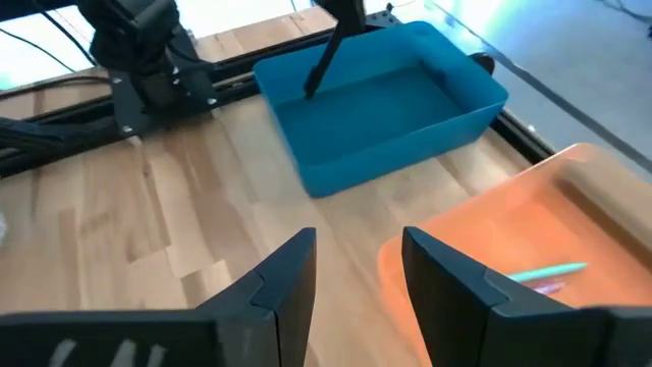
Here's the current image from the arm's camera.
### What's the camera's distance to the spot at pixel x=519, y=324 in metres?
approximately 0.05 metres

### Find the distance between the spot at pixel x=276, y=260 and the camera. Report lengths in metres.
approximately 0.08 metres

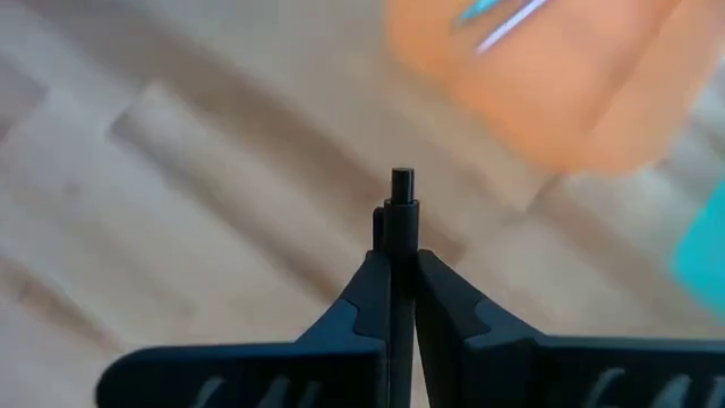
### What's the camera's distance to the spot at pixel x=57, y=44 in metres?
approximately 0.23 metres

### Find the distance between the spot at pixel x=199, y=84 and the camera. Report lengths in metres.
approximately 0.24 metres

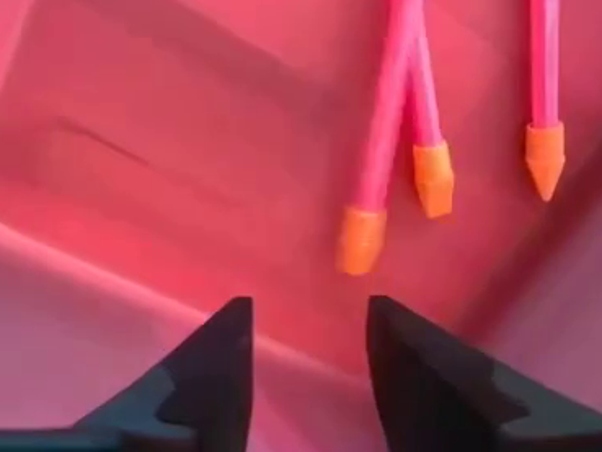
### What's the camera's distance to the spot at pixel x=181, y=234 in metres?
approximately 0.17 metres

### Find the distance between the spot at pixel x=193, y=286 and the camera. Report lengths in metres.
approximately 0.18 metres

